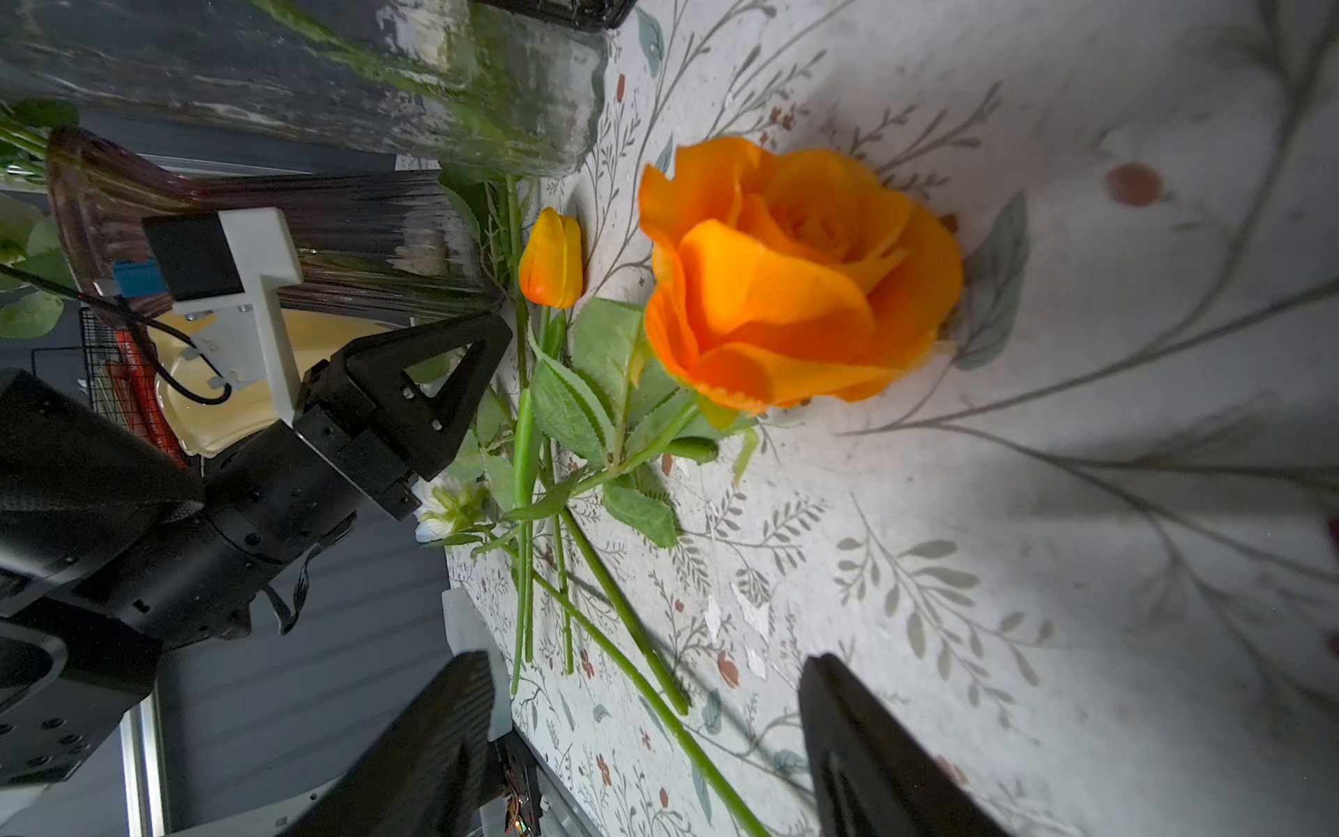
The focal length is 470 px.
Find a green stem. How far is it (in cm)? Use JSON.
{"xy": [704, 768], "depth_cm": 19.5}
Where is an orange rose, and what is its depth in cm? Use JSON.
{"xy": [802, 303], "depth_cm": 8.8}
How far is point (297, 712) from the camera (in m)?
0.668
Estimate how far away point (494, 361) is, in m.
0.264
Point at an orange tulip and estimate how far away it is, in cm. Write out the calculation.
Location: (551, 259)
Edges: (522, 258), (581, 258)
Span in pixels = 581 - 522 = 59 px
Actual span ≈ 3.1 cm
Depth = focal length * actual span / span in pixels = 470 * 3.1 / 59 = 24.7 cm
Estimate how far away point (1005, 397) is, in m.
0.099
